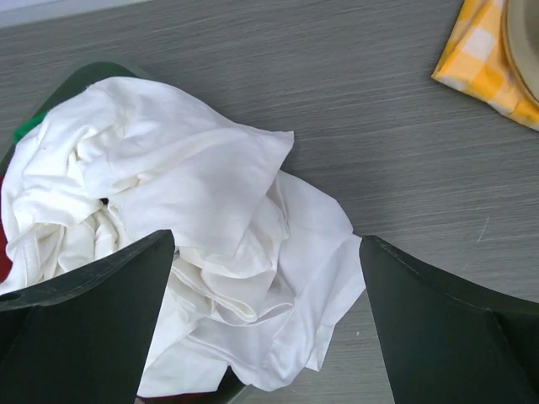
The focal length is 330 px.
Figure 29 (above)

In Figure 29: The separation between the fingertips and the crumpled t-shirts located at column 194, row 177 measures one hundred seven millimetres.
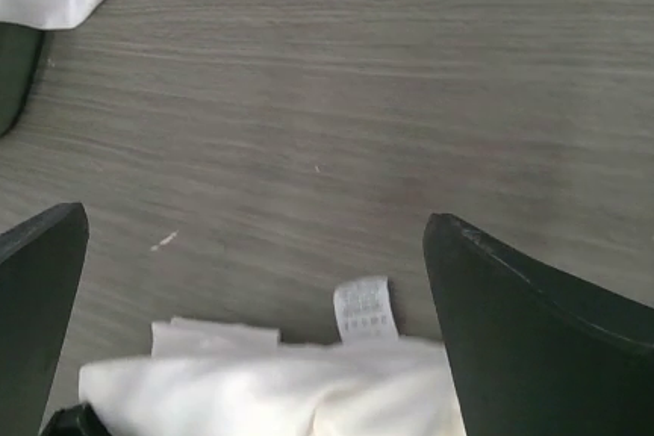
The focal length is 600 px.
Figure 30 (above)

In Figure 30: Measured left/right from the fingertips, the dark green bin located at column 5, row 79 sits one hundred eighty-five millimetres to the left.
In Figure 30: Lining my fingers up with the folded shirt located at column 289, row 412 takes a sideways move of fourteen millimetres to the right.
